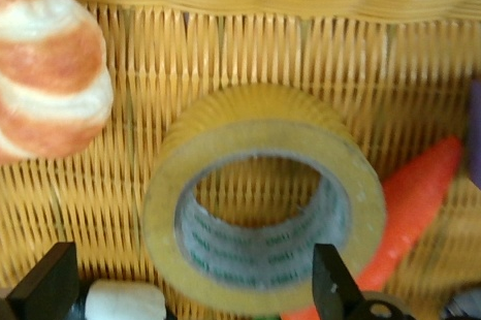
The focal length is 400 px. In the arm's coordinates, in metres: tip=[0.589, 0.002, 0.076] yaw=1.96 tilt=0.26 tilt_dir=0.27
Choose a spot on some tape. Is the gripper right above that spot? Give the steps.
Tape: at (241, 270)
Where the gripper would land: (205, 180)
Offset right in the image: about 0.019 m
Offset up in the image: about -0.036 m
Image right, in the arm's axes = (cos(yaw), sin(yaw)) = (cos(1.96), sin(1.96)) = (-0.379, 0.925)
Image up, in the arm's axes = (-sin(yaw), cos(yaw)) = (-0.925, -0.379)
Move = offset right * image right + offset up * image up = 0.019 * (-0.379, 0.925) + (-0.036) * (-0.925, -0.379) = (0.026, 0.031) m
Target = tip + move = (0.589, 0.002) + (0.026, 0.031) = (0.615, 0.033) m
Distance to move = sqrt(0.026^2 + 0.031^2) = 0.040 m
Lined up (within 0.02 m)? 0.040 >= 0.02, so no
